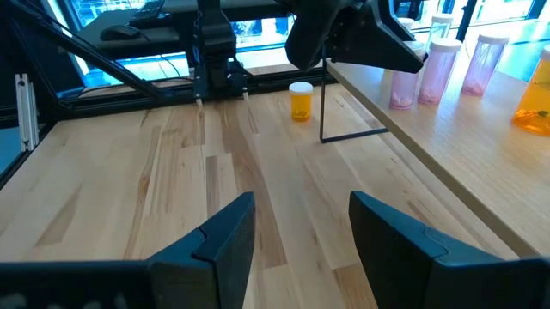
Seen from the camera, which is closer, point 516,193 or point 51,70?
point 516,193

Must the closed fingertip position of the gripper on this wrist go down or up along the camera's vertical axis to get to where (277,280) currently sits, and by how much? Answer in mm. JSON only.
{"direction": "down", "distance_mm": 115}

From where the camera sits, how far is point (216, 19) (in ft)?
1.81

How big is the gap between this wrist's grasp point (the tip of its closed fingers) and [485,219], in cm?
14.5

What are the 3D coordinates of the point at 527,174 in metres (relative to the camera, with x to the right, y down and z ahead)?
(0.181, 0.014, 0.203)

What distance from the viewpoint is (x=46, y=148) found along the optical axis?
51.0 cm

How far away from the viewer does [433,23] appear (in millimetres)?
351

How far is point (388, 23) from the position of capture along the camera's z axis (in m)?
0.27

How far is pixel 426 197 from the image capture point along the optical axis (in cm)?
38.0

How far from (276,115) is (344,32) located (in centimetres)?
34.3

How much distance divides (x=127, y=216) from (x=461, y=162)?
389mm

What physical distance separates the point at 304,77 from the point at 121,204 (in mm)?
498

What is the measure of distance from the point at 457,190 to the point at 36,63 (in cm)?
70.4

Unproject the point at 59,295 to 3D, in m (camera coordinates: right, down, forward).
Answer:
(-0.029, 0.018, 0.036)

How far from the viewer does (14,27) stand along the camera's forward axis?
482 millimetres

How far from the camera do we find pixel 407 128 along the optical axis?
259mm

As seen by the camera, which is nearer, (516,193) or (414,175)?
(516,193)

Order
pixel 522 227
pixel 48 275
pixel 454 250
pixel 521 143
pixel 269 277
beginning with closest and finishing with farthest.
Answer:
pixel 48 275
pixel 454 250
pixel 522 227
pixel 521 143
pixel 269 277

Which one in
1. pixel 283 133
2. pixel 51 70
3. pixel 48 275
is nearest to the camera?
pixel 48 275

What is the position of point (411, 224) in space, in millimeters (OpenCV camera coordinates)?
(36, 19, 76)

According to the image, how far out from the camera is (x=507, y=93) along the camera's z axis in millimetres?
306

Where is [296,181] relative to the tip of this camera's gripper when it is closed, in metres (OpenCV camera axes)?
(0.014, 0.021, 0.307)

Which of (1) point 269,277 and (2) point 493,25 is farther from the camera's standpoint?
(2) point 493,25

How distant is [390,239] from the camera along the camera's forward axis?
0.07m

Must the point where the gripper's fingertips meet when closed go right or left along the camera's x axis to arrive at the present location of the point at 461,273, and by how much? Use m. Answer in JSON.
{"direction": "right", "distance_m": 0.023}

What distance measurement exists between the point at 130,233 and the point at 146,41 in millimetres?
725

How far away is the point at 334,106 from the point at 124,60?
709 mm
